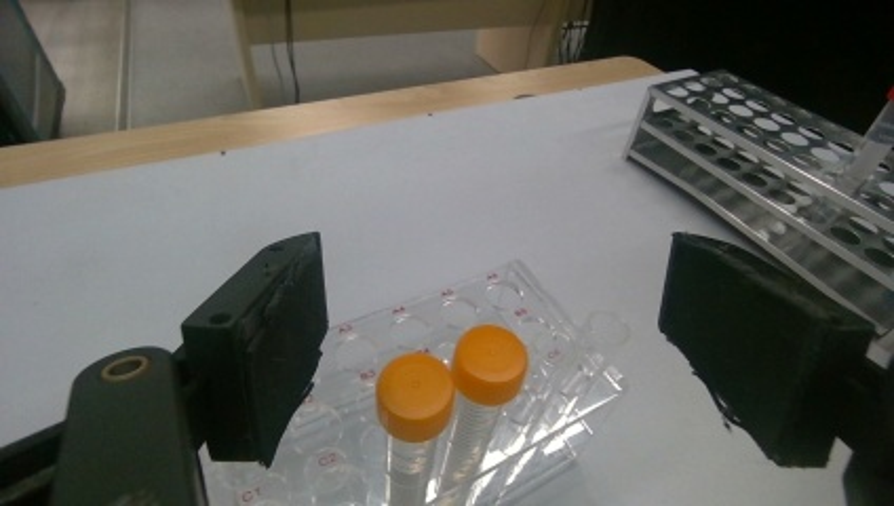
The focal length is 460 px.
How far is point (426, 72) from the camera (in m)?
2.055
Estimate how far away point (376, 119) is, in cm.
48.7
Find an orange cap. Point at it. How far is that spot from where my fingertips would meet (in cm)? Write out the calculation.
Where the fingertips would meet: pixel (487, 261), depth ≈ 11.2 cm
Orange cap: pixel (414, 386), depth ≈ 11.8 cm
Forward = object depth - fingertip depth = 11.8 - 11.2 = 0.6 cm
Right of the fingertips ≈ -1.8 cm
Down from the fingertips ≈ 3.2 cm
Total distance = √(forward² + right² + down²) = √(0.6² + (-1.8)² + 3.2²) = 3.7 cm
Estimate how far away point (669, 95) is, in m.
0.382
